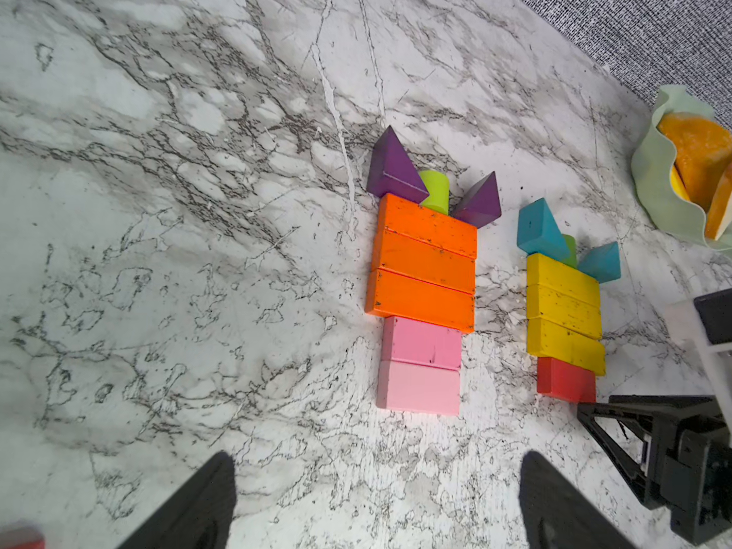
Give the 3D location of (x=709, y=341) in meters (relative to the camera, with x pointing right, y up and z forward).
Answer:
(0.216, -0.039, 0.214)

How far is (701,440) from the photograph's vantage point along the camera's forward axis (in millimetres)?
205

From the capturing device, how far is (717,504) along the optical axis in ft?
0.690

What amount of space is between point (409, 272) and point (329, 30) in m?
0.204

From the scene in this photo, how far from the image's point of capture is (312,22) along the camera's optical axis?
0.930ft

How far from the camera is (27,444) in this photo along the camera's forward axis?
160 mm

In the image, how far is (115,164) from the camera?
200mm

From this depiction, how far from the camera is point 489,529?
251 mm

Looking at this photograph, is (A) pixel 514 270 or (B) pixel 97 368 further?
(A) pixel 514 270

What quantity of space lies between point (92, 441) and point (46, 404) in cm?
2.6

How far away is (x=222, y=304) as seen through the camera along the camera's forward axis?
0.682 feet

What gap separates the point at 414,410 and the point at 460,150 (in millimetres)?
225

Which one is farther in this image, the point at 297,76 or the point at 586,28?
the point at 586,28

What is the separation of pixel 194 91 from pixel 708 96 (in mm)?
759

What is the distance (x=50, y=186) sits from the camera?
0.184 meters

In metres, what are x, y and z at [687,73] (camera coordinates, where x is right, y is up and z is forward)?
(0.498, 0.292, 0.526)

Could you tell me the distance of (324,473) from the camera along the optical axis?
0.694ft

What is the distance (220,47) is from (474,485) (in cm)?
34.7

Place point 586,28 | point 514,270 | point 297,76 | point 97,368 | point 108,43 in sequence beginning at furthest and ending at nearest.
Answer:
point 586,28 → point 514,270 → point 297,76 → point 108,43 → point 97,368

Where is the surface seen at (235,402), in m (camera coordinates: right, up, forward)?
(-0.074, -0.069, 0.200)

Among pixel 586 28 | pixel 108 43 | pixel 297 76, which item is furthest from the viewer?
pixel 586 28

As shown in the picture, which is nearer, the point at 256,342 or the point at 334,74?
the point at 256,342

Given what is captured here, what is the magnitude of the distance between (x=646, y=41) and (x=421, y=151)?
0.462 metres
